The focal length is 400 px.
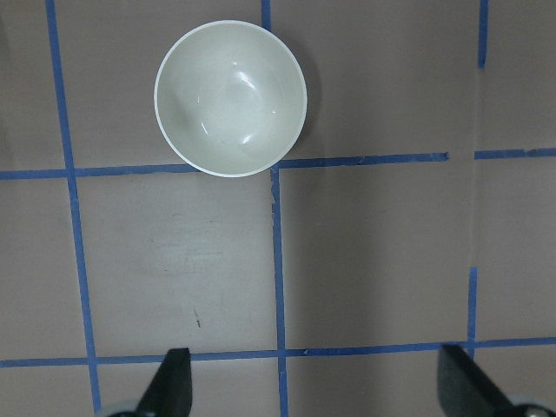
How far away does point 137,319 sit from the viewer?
0.503 meters

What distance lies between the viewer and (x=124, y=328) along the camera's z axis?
1.655 ft

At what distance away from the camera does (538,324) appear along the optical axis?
50.8 centimetres

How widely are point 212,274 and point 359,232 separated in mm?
187

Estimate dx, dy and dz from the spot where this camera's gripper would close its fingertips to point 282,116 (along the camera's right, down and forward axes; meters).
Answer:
(-0.010, -0.161, 0.287)

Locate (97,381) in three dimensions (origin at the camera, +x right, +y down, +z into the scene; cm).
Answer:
(-23.4, 22.0, 51.5)

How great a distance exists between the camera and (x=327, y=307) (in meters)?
0.502

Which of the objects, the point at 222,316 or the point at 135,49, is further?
the point at 222,316

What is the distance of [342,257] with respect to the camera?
0.493m

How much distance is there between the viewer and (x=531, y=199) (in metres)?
0.484

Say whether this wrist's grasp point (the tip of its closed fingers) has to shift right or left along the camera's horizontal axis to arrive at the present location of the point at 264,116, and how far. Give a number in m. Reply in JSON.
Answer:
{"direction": "left", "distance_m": 0.031}

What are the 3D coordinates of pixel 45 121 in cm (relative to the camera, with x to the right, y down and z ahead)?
(-27.1, -10.3, 46.5)

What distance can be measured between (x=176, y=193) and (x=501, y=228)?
0.395 meters

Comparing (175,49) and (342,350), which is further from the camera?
(342,350)

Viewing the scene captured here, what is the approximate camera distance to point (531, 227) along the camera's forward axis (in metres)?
0.489

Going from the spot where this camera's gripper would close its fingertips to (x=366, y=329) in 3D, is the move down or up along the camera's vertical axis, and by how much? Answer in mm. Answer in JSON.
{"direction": "down", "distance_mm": 93}

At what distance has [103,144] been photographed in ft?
1.543

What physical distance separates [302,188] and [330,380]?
25.0 centimetres

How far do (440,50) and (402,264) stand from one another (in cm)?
25.2

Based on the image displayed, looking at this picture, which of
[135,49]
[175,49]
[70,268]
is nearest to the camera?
[175,49]

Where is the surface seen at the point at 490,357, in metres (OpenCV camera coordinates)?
(0.269, 0.188, 0.514)

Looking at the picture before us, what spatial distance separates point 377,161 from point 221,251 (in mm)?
215

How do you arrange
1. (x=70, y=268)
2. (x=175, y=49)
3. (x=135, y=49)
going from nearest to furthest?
(x=175, y=49), (x=135, y=49), (x=70, y=268)

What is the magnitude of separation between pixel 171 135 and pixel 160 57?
0.107m

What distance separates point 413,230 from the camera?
0.488 m

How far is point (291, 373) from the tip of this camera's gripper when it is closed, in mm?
386

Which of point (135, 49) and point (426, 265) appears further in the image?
point (426, 265)
